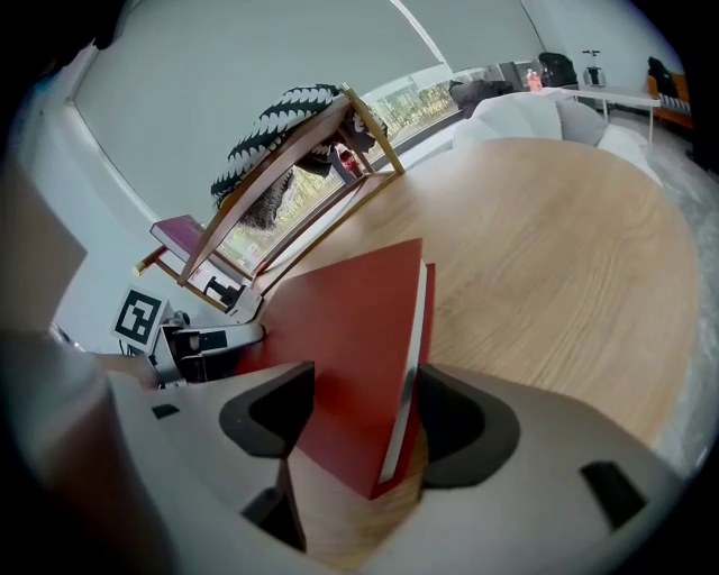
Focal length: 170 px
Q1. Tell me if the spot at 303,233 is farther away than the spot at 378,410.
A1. Yes

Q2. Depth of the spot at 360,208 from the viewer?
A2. 39.1 cm

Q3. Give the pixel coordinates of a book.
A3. 355,325

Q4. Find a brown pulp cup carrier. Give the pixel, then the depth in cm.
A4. No brown pulp cup carrier in view

